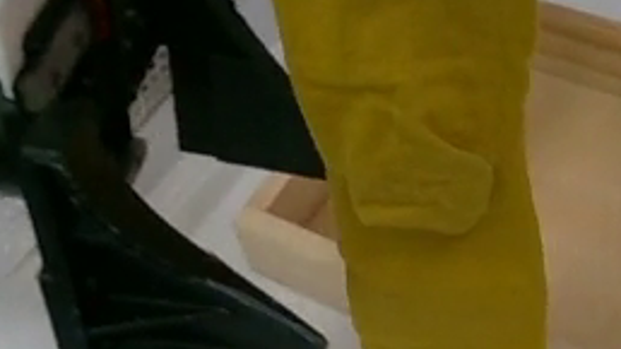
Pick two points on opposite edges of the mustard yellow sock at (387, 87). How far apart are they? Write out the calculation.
True size ≈ 6.3 cm
Edge pixels: (297, 89), (528, 84)
Size in pixels = sqrt((528 - 297)^2 + (89 - 84)^2) = 231 px
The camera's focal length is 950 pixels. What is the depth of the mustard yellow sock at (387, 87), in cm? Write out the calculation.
Depth = focal length * true size / size in pixels = 950 * 6.3 / 231 = 25.9 cm
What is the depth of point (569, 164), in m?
0.59
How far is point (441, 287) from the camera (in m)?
0.30
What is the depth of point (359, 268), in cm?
30.8
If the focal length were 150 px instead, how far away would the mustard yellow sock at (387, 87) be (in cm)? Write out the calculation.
Depth = focal length * true size / size in pixels = 150 * 6.3 / 231 = 4.1 cm
